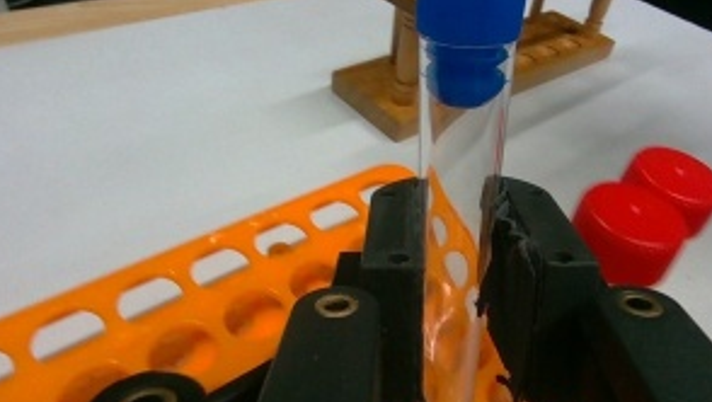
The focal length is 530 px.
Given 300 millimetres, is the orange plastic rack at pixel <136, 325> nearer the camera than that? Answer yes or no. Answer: Yes
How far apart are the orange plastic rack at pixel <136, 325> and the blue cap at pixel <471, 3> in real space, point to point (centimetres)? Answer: Straight line: 13.4 centimetres.
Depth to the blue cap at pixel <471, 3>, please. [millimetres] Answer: Depth: 63 millimetres.
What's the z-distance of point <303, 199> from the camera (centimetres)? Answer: Point <303, 199> sits about 20.0 centimetres away.
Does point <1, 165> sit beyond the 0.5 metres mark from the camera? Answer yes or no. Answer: No
